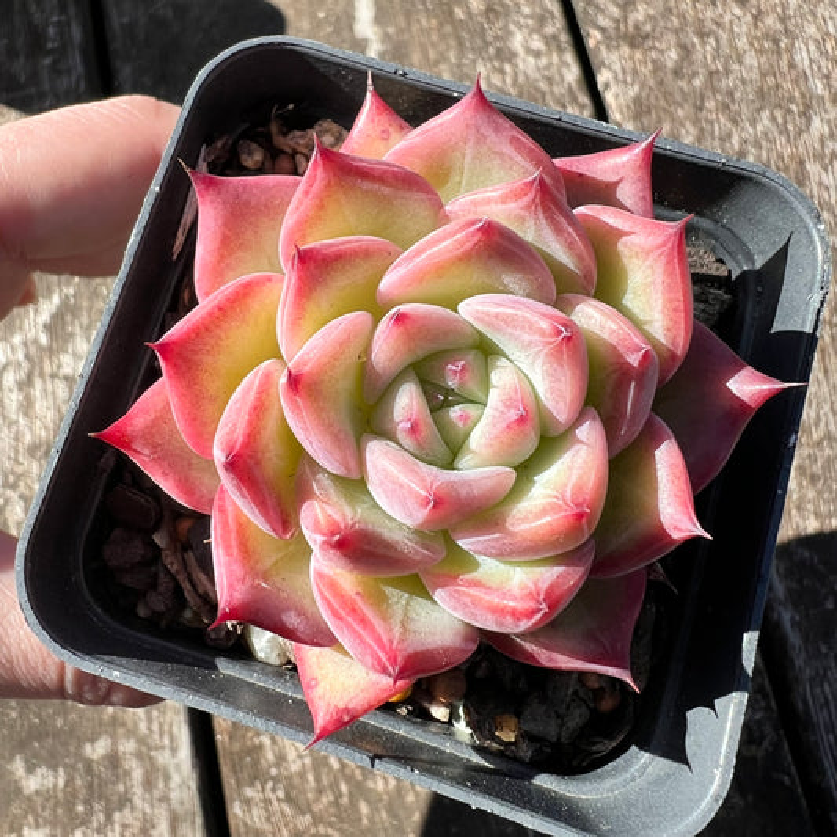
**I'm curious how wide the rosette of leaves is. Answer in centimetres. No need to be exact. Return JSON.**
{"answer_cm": 7}

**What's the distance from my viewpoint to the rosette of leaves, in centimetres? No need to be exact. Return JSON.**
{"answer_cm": 14}

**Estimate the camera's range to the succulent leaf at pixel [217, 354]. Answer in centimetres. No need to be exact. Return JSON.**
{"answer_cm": 14}

